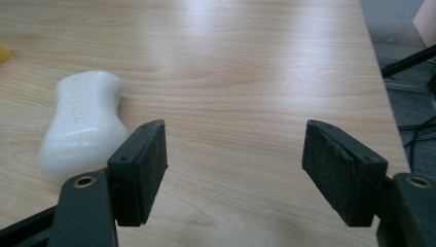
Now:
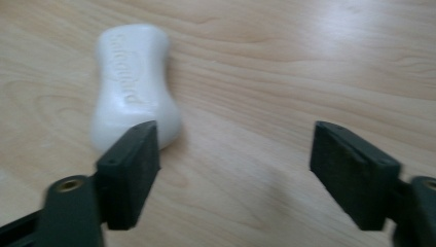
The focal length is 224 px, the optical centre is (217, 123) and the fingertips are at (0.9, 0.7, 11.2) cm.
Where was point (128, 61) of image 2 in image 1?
[80, 95]
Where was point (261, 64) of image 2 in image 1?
[204, 91]
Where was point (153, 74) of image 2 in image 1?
[102, 101]
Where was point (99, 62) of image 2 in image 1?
[55, 100]
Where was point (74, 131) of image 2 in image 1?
[28, 168]
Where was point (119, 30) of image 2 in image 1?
[75, 76]
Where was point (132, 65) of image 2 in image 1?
[83, 97]
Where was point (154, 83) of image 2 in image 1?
[103, 108]
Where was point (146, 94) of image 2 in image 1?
[94, 116]
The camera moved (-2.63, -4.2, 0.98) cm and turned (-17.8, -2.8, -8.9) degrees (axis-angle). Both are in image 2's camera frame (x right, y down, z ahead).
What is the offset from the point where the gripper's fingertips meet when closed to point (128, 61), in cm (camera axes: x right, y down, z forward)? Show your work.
Same point in image 1: (80, 95)
Lens distortion: small
Corrected for the turn = (80, 95) rotated by (17.8, 2.8, 8.9) degrees = (93, -2)
Disparity in y = -2 − 61 = -63 px
Pixels from centre = -2 − 123 = -125 px
Depth = (focal length × move down − pixels from centre × move ahead) / disparity = (224 × (-4.2) − (-125) × 0.98) / (-63) = (-940.8 − (-122.5)) / (-63) = -818.3 / (-63) = 13.0 cm
Right of the camera = (x − centre x) × depth / focal length = (128 − 217) × 13.0 / 224 = -5.2 cm
Down from the camera = (y − centre y) × depth / focal length = (61 − 123) × 13.0 / 224 = -3.6 cm
Offset = (right, down, depth) − fingertips = (-5.2, -3.6, 13.0) − (0.9, 0.7, 11.2) = (-6.1, -4.3, 1.8) cm
Between the fingers? no
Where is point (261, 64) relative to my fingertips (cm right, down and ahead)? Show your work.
Same point in image 1: (204, 91)
Lens distortion: small
Corrected for the turn = (204, 91) rotated by (17.8, 2.8, 8.9) degrees = (226, 13)
Disparity in y = 13 − 64 = -51 px
Pixels from centre = 13 − 123 = -110 px
Depth = (focal length × move down − pixels from centre × move ahead) / disparity = (224 × (-4.2) − (-110) × 0.98) / (-51) = (-940.8 − (-107.8)) / (-51) = -833 / (-51) = 16.3 cm
Right of the camera = (x − centre x) × depth / focal length = (261 − 217) × 16.3 / 224 = 3.2 cm
Down from the camera = (y − centre y) × depth / focal length = (64 − 123) × 16.3 / 224 = -4.3 cm
Offset = (right, down, depth) − fingertips = (3.2, -4.3, 16.3) − (0.9, 0.7, 11.2) = (2.3, -5.0, 5.1) cm
Between the fingers? no
